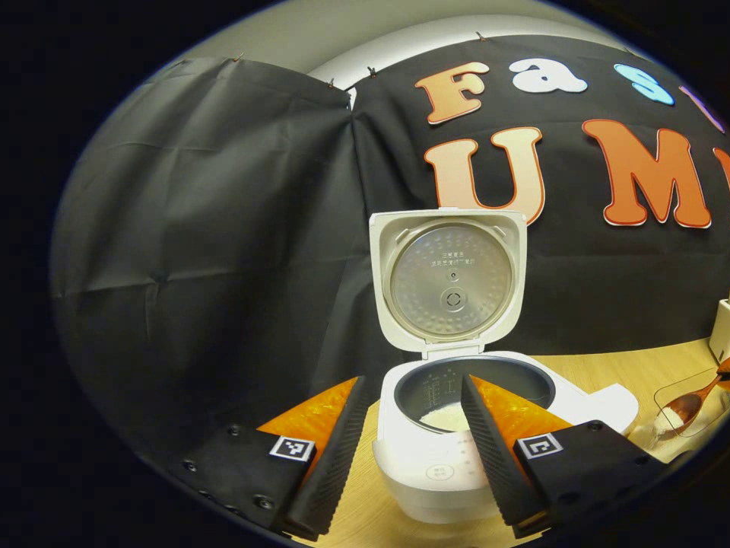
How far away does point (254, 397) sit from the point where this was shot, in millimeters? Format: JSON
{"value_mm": 534}

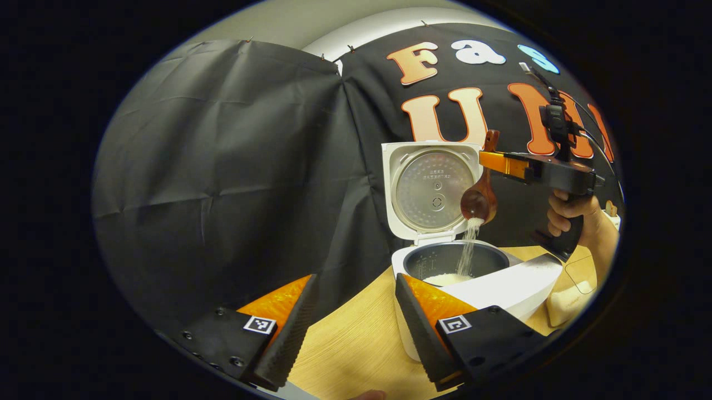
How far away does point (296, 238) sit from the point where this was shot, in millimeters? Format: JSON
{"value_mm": 606}

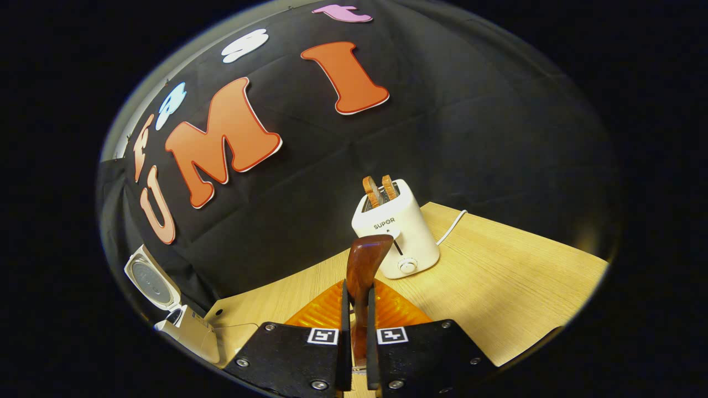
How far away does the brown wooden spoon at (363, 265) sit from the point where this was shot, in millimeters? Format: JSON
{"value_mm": 104}

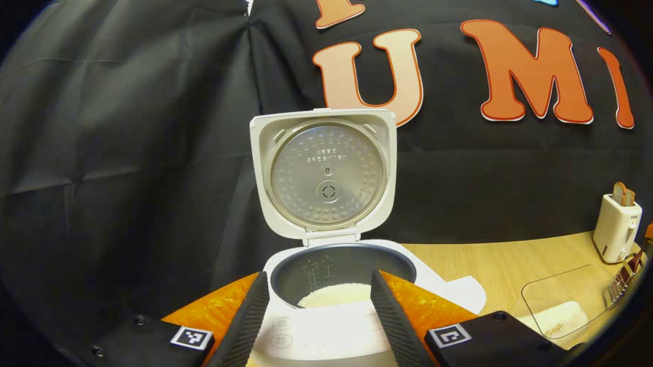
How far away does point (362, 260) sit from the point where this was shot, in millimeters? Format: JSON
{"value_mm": 389}

